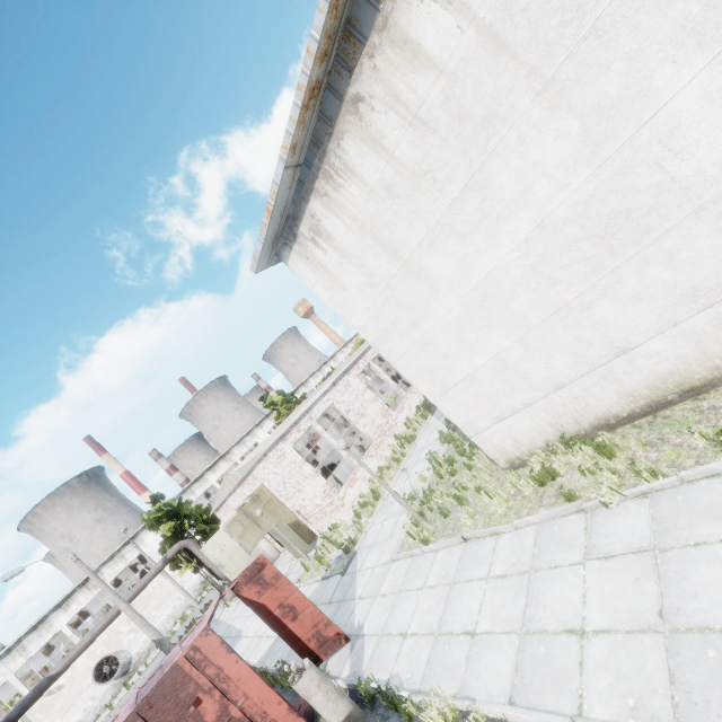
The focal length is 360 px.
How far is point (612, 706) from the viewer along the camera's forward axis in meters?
3.88

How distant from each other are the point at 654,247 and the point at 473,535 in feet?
21.1

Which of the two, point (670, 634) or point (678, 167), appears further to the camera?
point (678, 167)

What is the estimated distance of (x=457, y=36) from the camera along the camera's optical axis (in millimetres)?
5273

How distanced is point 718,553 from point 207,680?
8.80 metres

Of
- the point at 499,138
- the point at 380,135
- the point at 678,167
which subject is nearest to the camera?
the point at 678,167

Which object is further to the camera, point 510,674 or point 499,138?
point 499,138

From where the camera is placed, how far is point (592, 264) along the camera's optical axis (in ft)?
19.3

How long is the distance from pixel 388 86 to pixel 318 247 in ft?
11.0

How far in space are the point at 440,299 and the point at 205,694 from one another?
9.19 m

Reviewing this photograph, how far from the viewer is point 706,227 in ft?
16.4

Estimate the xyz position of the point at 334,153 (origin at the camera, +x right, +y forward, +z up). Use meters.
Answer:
(-0.52, 7.03, 4.03)

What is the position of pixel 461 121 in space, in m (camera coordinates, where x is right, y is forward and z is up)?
(1.61, 5.76, 3.83)

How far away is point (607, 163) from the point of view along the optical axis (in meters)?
5.17

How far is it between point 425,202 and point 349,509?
1429 centimetres

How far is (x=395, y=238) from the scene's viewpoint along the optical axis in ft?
23.9

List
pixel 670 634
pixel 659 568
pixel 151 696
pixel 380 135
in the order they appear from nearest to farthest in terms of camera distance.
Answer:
pixel 670 634 → pixel 659 568 → pixel 380 135 → pixel 151 696

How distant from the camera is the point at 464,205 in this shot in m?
6.37

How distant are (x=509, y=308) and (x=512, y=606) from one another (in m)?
5.11

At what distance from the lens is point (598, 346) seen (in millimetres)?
6465

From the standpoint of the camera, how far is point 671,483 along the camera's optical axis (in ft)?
17.0

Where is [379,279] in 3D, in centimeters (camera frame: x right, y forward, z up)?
(41, 795, 180)

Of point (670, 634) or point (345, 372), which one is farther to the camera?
point (345, 372)
